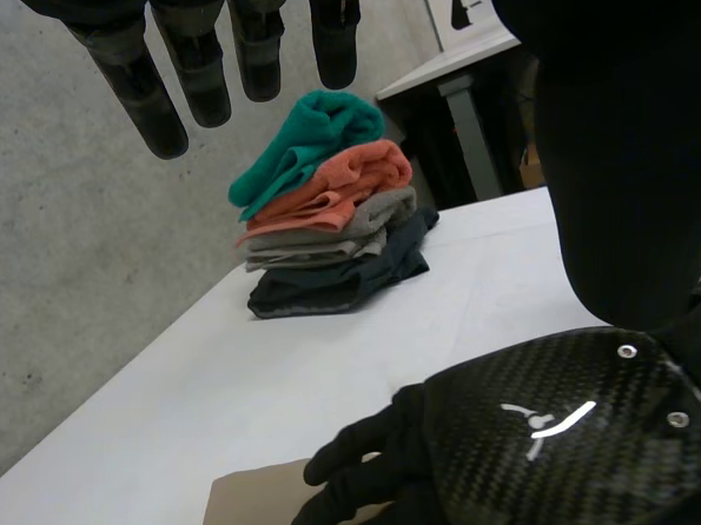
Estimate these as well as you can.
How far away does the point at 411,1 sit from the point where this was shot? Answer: Roughly 2.135 metres
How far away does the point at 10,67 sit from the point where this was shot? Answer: Roughly 0.649 metres
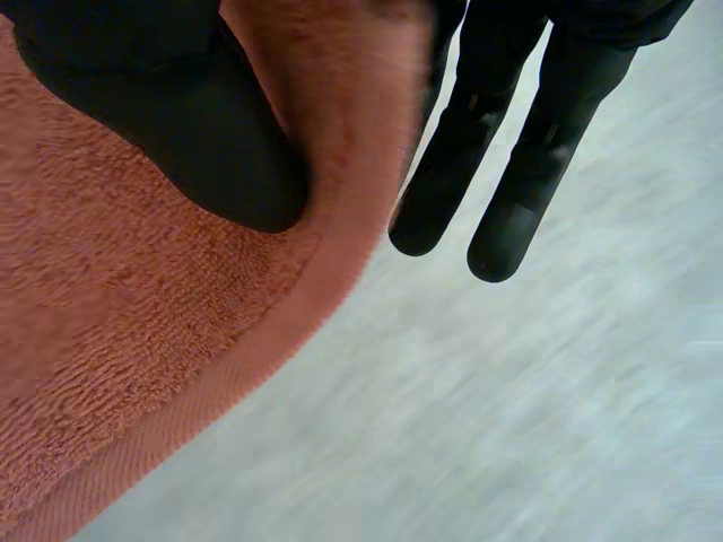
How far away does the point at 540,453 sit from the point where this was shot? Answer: Roughly 0.596 metres
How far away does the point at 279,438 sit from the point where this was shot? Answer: Roughly 0.519 metres
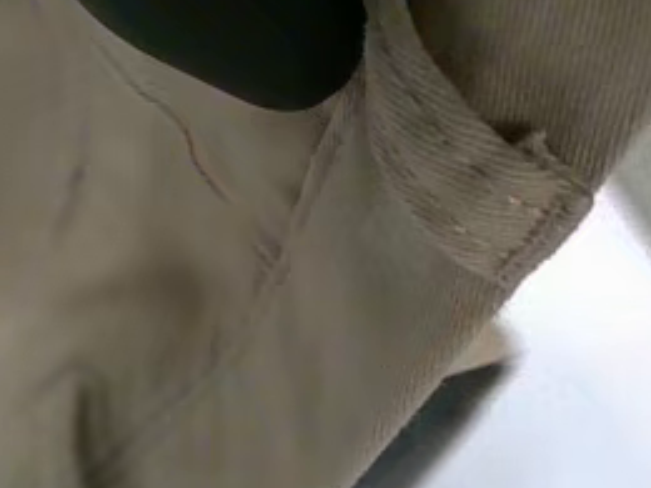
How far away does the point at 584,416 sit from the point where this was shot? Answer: Roughly 0.527 metres
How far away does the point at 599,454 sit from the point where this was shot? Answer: Roughly 0.516 metres
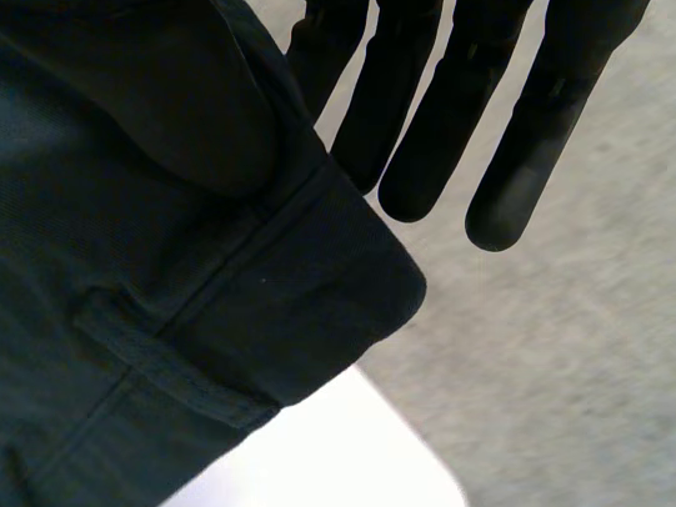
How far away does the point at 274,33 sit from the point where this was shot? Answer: Roughly 0.691 metres
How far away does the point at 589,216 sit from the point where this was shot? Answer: Roughly 0.599 metres
